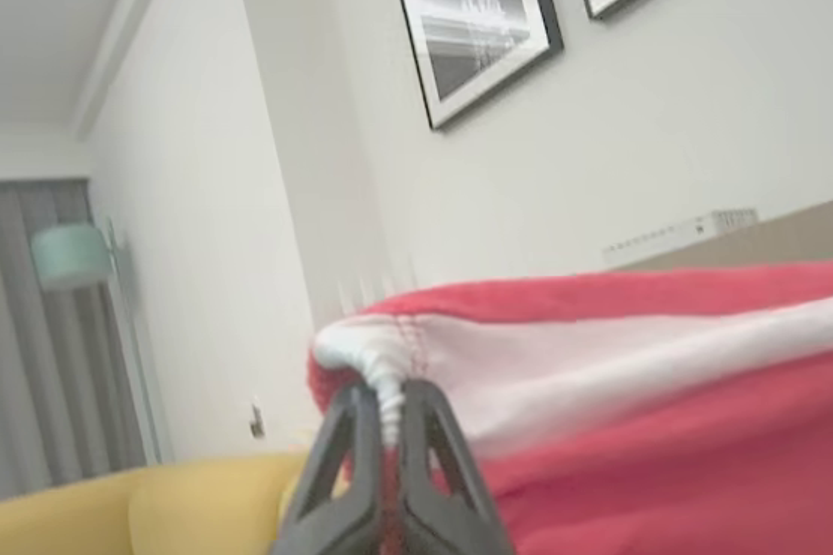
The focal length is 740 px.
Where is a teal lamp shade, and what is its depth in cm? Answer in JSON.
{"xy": [66, 249], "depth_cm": 288.1}
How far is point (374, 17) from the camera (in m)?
1.911
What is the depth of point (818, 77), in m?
1.067
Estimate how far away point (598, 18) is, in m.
1.325
